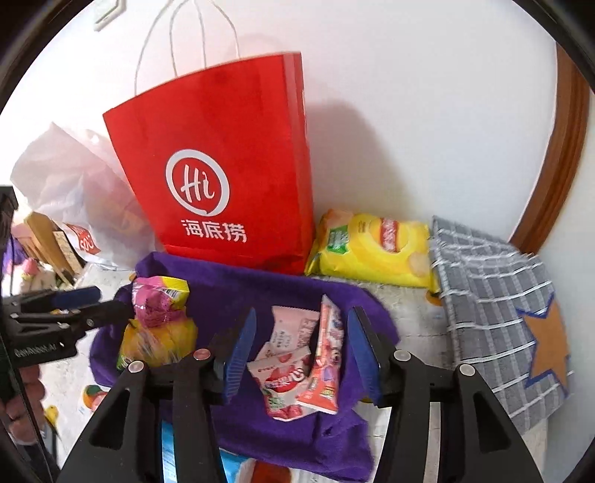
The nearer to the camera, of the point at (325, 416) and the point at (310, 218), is the point at (325, 416).
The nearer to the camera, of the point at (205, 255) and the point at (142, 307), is the point at (142, 307).
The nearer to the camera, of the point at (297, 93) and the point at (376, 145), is the point at (297, 93).
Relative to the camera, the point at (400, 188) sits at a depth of 32.7 cm.
